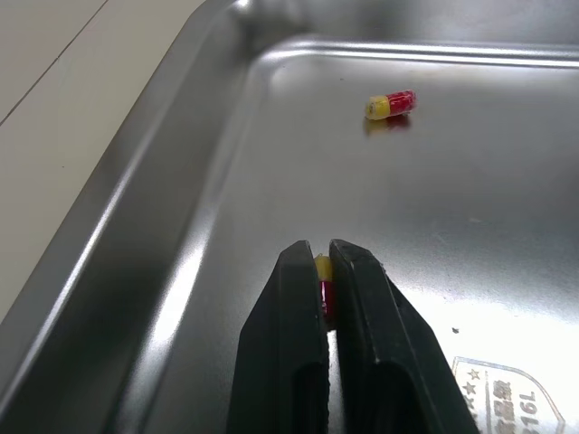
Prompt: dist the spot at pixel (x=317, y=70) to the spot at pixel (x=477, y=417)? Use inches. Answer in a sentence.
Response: The distance is about 5.4 in.

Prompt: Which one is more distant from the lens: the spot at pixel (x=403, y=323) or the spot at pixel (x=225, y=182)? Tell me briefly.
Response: The spot at pixel (x=225, y=182), by depth.

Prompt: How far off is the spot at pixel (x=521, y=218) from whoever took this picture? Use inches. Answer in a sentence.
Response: The camera is 4.3 in from the spot at pixel (x=521, y=218).

